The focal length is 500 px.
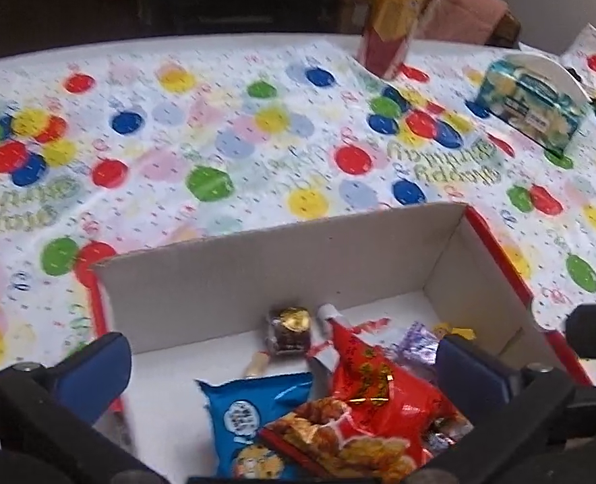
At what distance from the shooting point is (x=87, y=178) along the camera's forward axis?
46.8 cm

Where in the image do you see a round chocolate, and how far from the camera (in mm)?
[289, 328], 366 mm

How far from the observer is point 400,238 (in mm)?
377

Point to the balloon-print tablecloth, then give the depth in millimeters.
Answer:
[228, 140], 543 millimeters

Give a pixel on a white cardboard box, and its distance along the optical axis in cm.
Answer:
[269, 275], 34.8 cm

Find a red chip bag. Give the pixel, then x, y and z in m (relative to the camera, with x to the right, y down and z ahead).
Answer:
(367,386), at (0.039, 0.080, 0.268)

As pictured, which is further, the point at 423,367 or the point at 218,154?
the point at 218,154

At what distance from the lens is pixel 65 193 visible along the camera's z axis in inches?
17.69

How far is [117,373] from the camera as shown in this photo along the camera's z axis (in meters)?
0.128

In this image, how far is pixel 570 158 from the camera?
0.651 metres

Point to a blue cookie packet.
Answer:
[245, 410]

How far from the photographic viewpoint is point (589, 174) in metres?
0.634

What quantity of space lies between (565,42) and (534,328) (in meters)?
1.158

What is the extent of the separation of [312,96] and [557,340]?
44.4 centimetres

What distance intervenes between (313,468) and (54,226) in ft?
1.029

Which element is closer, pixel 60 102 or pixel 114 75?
pixel 60 102

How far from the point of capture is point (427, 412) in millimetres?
262

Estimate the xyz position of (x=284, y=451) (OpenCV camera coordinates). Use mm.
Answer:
(-7, 113, 256)

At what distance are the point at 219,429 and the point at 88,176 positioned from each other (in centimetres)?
31.2

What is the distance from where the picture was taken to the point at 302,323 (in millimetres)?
370

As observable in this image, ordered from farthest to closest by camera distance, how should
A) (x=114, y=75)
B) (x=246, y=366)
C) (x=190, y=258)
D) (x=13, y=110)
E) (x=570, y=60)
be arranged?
(x=570, y=60) > (x=114, y=75) > (x=13, y=110) > (x=246, y=366) > (x=190, y=258)

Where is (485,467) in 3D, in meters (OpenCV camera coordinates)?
(0.027, 0.033, 0.064)
